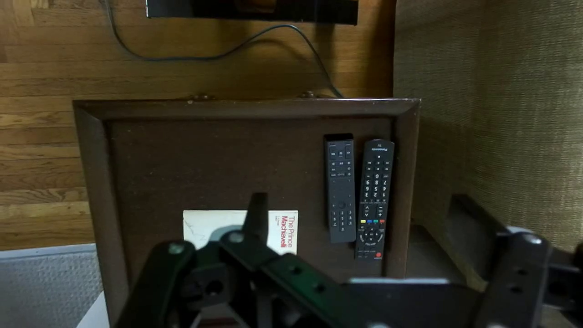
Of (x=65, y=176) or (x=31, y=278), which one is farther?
(x=31, y=278)

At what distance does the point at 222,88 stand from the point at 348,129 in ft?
2.411

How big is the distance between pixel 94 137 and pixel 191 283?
47.2 centimetres

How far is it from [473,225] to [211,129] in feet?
1.431

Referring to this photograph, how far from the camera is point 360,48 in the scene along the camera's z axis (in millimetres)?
1181

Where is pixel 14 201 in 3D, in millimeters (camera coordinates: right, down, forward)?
(-1005, 129, 1204)

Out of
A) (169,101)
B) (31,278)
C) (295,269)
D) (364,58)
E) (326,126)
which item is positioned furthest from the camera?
(31,278)

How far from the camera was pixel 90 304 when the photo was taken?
4.370 ft

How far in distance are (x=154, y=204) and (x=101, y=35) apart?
0.829m

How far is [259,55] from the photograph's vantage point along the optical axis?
114.1cm

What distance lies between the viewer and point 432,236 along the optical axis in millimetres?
987

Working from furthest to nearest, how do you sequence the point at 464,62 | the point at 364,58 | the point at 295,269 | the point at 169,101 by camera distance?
the point at 364,58 → the point at 464,62 → the point at 169,101 → the point at 295,269

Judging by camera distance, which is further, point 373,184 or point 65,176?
point 65,176

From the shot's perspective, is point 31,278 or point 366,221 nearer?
point 366,221

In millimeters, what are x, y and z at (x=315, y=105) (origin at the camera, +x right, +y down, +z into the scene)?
(33, -92, 509)

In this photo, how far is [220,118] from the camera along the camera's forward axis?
1.685ft

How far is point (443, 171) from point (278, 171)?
1.683 ft

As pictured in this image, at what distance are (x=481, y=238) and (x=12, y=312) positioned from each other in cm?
174.0

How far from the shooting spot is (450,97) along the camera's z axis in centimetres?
81.3

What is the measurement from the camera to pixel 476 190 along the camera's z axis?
2.385ft

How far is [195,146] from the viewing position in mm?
520

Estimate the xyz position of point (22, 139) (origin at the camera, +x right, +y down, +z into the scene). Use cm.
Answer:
(-93.2, -9.0, 114.7)

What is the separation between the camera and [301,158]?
54.2 centimetres
